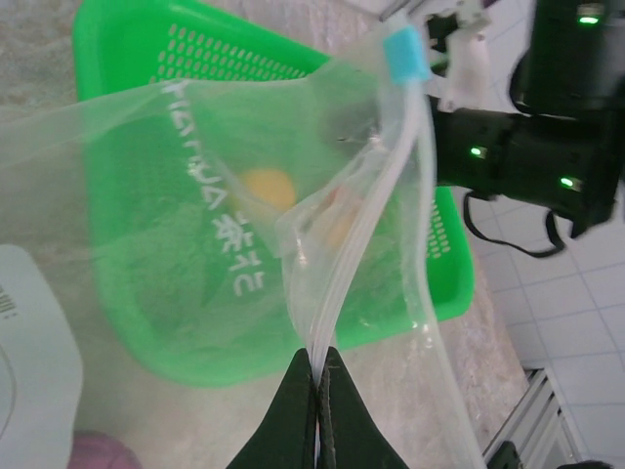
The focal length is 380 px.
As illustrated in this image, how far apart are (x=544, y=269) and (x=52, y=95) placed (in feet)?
2.38

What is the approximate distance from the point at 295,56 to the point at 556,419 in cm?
71.3

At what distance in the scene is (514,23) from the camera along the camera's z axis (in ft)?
2.09

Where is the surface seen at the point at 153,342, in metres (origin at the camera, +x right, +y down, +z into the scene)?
(-0.078, 0.052, 0.188)

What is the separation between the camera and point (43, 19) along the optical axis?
30.2cm

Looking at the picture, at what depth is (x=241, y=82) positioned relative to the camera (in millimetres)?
338

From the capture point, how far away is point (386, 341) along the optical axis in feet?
1.44

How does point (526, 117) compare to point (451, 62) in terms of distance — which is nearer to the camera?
point (526, 117)

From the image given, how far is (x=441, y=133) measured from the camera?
0.888ft

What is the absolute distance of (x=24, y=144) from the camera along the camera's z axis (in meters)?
0.26

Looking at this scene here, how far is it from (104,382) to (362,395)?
24.4 cm

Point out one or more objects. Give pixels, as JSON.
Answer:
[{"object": "zip-top bag", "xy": [195, 244]}, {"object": "zipper", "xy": [383, 181]}]

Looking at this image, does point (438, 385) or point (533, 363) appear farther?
point (533, 363)

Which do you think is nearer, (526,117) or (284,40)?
(526,117)

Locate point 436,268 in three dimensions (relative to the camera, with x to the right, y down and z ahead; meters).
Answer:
(0.142, 0.036, 0.435)

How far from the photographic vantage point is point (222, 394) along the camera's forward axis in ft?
0.97

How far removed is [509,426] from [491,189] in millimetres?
454

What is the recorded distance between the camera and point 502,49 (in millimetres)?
655
